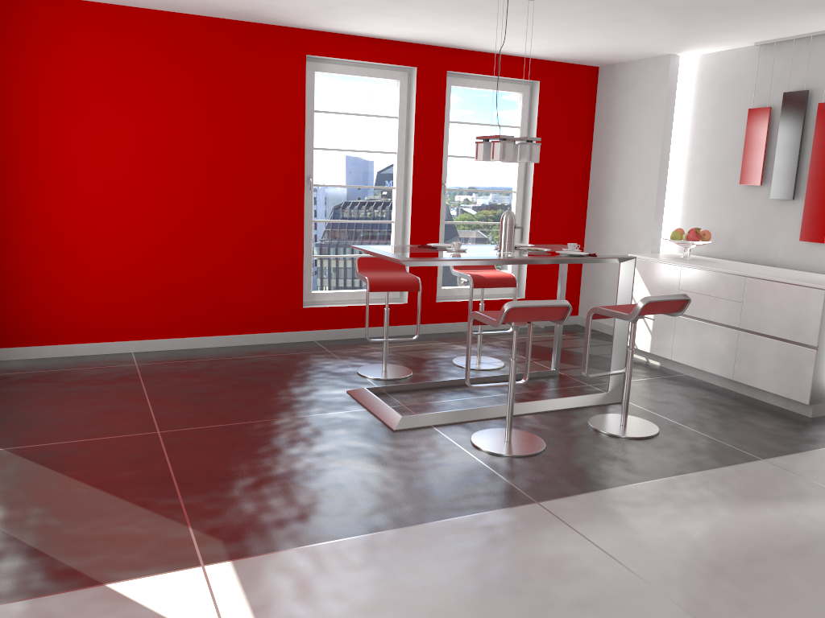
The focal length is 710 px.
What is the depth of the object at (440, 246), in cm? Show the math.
Endpoints: (424, 245), (452, 246)
Actual size ≈ 18.6 cm
Apparent size = √((452 − 424)² + (246 − 245)²) = 28 px
Distance = focal length × actual size / apparent size = 710 × 18.6 / 28 = 471.6 cm
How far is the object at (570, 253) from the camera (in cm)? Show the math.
Endpoints: (555, 252), (589, 253)
Actual size ≈ 22.1 cm
Apparent size = √((589 − 555)² + (253 − 252)²) = 34 px
Distance = focal length × actual size / apparent size = 710 × 22.1 / 34 = 461.5 cm
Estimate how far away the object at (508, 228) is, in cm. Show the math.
Endpoints: (509, 207), (506, 254)
Actual size ≈ 30.3 cm
Apparent size = √((509 − 506)² + (254 − 207)²) = 47 px
Distance = focal length × actual size / apparent size = 710 × 30.3 / 47 = 457.7 cm
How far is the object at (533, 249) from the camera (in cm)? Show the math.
Endpoints: (515, 247), (550, 249)
Actual size ≈ 23.6 cm
Apparent size = √((550 − 515)² + (249 − 247)²) = 35 px
Distance = focal length × actual size / apparent size = 710 × 23.6 / 35 = 478.7 cm
